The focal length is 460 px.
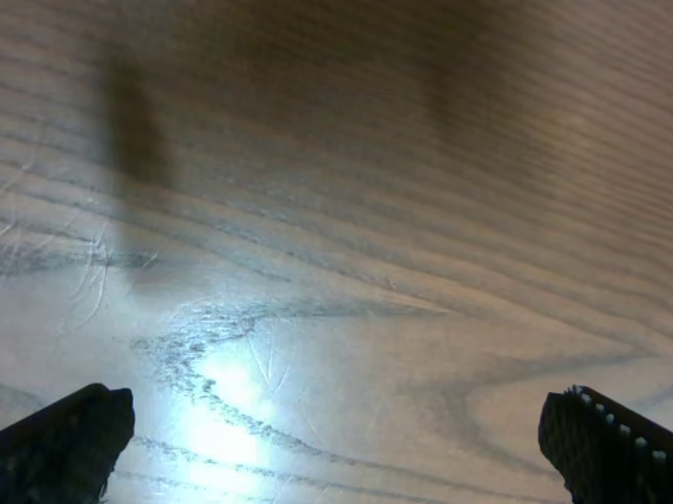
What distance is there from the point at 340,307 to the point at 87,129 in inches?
3.93

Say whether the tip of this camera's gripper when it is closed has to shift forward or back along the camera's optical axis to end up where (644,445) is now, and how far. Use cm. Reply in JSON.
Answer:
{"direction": "back", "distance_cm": 2.6}

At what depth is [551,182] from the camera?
17.3 centimetres

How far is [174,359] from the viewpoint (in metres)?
0.16

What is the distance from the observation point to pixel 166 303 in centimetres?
15.4

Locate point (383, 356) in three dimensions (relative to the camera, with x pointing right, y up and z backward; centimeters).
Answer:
(1.8, -4.1, -17.9)

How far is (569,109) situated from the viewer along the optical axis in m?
0.17

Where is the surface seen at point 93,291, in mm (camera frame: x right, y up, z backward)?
(-79, -13, -148)

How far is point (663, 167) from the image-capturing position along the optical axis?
18.2 centimetres

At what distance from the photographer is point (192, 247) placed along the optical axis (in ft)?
0.49

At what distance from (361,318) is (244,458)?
0.07 metres

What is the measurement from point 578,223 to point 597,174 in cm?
2.0

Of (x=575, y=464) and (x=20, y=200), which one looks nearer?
(x=575, y=464)

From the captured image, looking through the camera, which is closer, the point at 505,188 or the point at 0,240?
the point at 0,240

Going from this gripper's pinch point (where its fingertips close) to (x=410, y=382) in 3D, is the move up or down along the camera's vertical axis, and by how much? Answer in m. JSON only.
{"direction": "down", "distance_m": 0.020}

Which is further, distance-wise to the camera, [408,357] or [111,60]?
[408,357]

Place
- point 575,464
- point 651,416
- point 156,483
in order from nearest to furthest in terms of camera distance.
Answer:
1. point 575,464
2. point 156,483
3. point 651,416

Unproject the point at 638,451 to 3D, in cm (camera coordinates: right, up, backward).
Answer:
(4.7, -3.1, -7.0)

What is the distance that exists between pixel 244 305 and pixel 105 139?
2.71 inches

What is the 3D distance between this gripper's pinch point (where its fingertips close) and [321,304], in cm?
7.3

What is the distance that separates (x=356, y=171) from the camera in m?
0.15

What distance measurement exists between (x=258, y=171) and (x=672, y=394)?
0.744ft

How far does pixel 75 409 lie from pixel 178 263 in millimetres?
76

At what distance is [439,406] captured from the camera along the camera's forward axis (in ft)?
0.63

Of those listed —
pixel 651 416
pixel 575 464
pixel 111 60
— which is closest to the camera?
pixel 575 464

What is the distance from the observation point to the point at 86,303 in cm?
14.8

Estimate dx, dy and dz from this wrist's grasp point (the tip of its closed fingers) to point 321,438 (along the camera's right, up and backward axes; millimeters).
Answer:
(-6, -42, -89)
